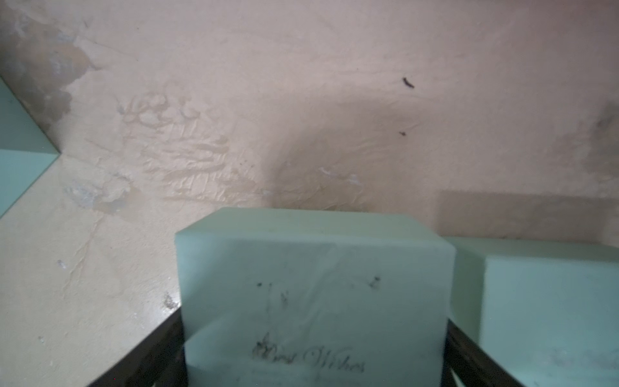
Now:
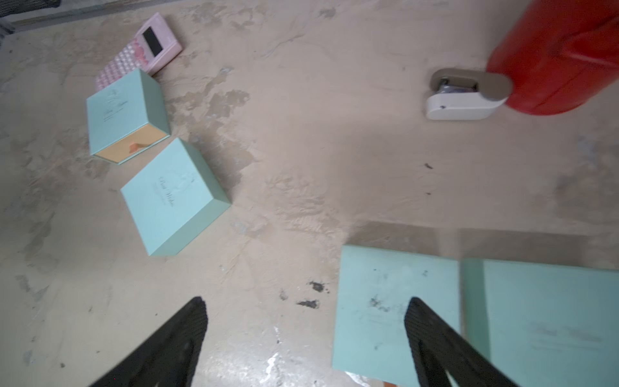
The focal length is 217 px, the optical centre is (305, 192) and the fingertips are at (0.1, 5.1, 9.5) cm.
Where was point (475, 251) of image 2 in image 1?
[460, 225]
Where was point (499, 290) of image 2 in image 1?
[500, 301]
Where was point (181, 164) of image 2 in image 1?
out of view
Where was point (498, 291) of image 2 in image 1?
[499, 305]
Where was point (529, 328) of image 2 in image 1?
[537, 358]
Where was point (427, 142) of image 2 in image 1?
[410, 34]
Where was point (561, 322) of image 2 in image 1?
[585, 346]
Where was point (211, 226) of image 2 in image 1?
[30, 195]
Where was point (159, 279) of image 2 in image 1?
out of view
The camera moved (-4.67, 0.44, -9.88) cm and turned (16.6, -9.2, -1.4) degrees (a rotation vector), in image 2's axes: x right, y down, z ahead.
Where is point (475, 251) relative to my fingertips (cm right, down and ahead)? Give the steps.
Same point in image 1: (460, 225)
Lens distortion: small
With the camera's turn undone = (460, 225) rotated by (-16.6, 9.2, 1.4) degrees = (540, 311)
Shift in x = 540 − 475 = 65 px
Pixels from centre = 540 − 305 = 235 px
Depth = (focal length × move right − pixels from centre × move ahead) / shift = (217 × (-4.67) − 235 × (-9.88)) / 65 = (-1013.39 − (-2321.8)) / 65 = 1308.41 / 65 = 20.1 cm
Right of the camera ≈ 15.7 cm
Down from the camera ≈ 5.1 cm
Offset = (right, down, depth) − fingertips = (15.7, 5.1, 20.1) − (0.1, 5.1, 9.5) = (15.6, 0.0, 10.6) cm
Would the fingertips close on that exact spot? no
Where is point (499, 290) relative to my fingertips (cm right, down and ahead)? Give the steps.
Same point in image 1: (500, 301)
Lens distortion: small
With the camera's turn undone = (500, 301) rotated by (-16.6, 9.2, 1.4) degrees = (640, 445)
Shift in y = 445 − 290 = 155 px
Pixels from centre = 445 − 192 = 253 px
Depth = (focal length × move down − pixels from centre × move ahead) / shift = (217 × 0.44 − 253 × (-9.88)) / 155 = (95.48 − (-2499.64)) / 155 = 2595.12 / 155 = 16.7 cm
Right of the camera ≈ 14.9 cm
Down from the camera ≈ 7.1 cm
Offset = (right, down, depth) − fingertips = (14.9, 7.1, 16.7) − (0.1, 5.1, 9.5) = (14.8, 2.0, 7.2) cm
Would the fingertips close on that exact spot? no
